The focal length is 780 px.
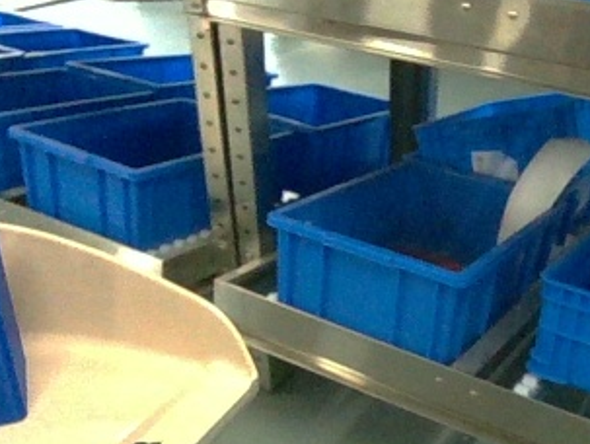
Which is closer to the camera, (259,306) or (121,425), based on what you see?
(121,425)

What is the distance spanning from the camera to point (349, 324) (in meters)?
1.238

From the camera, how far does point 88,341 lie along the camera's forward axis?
36.1 centimetres

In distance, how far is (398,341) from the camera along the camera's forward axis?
3.900 feet

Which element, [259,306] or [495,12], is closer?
[495,12]

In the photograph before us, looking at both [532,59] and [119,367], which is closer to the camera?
[119,367]

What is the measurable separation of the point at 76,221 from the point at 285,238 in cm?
55.8

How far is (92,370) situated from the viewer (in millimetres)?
351

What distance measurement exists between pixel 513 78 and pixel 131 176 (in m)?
0.781

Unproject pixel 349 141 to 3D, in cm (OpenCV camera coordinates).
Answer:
(13.1, -18.9, 187.6)

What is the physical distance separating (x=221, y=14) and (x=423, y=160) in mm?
619

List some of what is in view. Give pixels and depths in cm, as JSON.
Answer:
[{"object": "grey curved strip", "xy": [540, 184], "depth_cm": 141.1}]

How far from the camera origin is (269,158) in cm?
141.4

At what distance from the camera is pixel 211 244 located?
151.7 centimetres

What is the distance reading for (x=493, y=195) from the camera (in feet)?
4.946

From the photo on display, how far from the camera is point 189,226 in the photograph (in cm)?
156.9

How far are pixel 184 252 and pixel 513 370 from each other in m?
0.672

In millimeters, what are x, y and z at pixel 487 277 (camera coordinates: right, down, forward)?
(294, 85, 1170)
